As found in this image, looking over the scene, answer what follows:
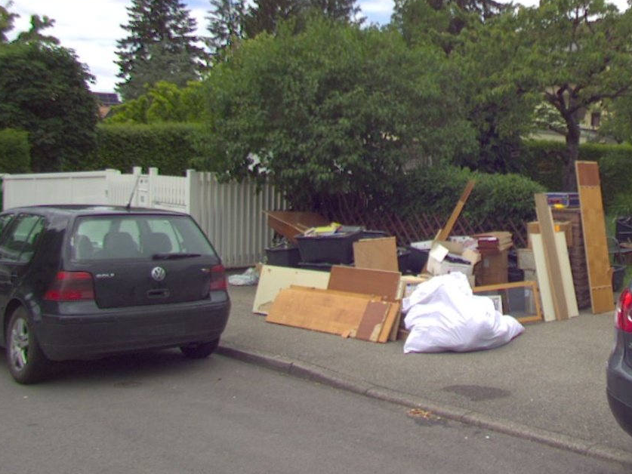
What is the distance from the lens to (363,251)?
8.47m

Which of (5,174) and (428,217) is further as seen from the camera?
(5,174)

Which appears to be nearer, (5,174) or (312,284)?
(312,284)

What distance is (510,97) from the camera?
12.9 meters

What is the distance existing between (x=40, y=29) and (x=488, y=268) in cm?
3925

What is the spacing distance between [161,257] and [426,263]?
137 inches

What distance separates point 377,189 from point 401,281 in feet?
10.7

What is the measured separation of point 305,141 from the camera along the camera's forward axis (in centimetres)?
1103

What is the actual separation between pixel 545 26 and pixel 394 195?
660cm

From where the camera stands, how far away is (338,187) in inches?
473

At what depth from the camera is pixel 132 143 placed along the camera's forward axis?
41.1 m

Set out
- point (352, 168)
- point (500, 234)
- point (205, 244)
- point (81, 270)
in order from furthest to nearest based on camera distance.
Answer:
point (352, 168) → point (500, 234) → point (205, 244) → point (81, 270)

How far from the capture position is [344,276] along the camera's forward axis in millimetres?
8140

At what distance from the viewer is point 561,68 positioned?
12.0 m

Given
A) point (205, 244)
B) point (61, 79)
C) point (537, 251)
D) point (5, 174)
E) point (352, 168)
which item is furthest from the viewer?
point (61, 79)

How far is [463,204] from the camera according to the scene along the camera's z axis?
9897mm

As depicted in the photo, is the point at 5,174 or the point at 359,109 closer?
the point at 359,109

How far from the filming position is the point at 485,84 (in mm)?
12583

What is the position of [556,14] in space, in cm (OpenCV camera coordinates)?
(424, -382, 1266)

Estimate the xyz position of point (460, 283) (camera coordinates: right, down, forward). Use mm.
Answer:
(1427, 448, 7349)

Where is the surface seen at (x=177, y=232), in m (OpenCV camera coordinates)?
(-1.21, -0.04, 7.12)

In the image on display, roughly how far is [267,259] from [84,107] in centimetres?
2187

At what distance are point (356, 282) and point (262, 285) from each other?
159 cm
